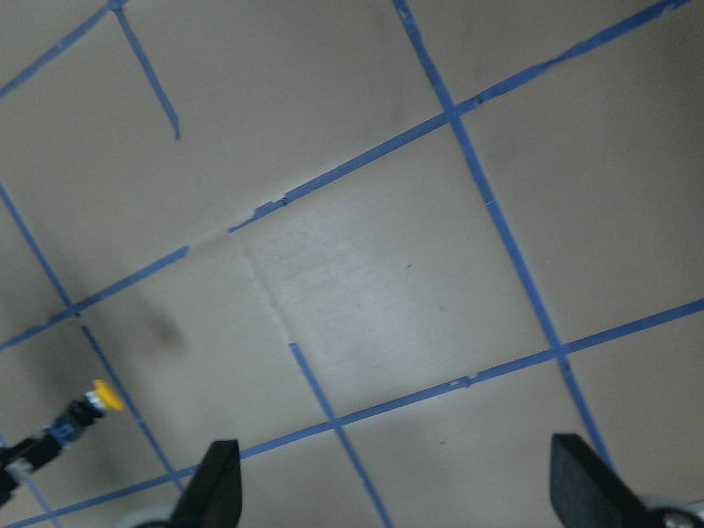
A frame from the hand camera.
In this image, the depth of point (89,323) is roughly 60.3 centimeters.
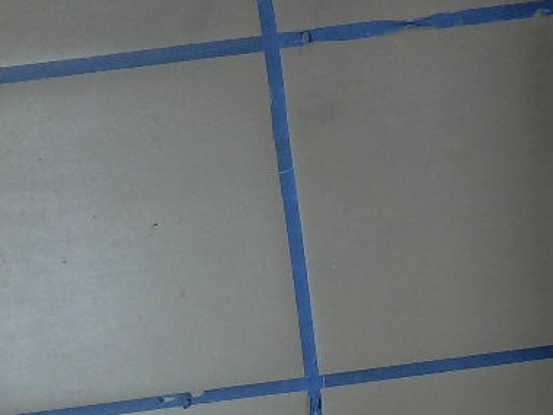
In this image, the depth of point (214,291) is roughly 47.5 centimeters.
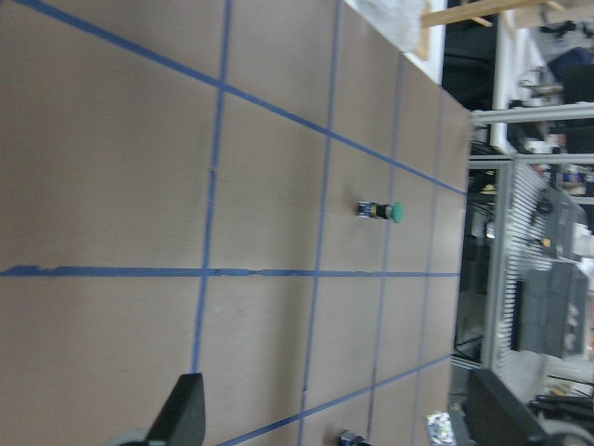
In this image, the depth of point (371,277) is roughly 71.9 centimeters.
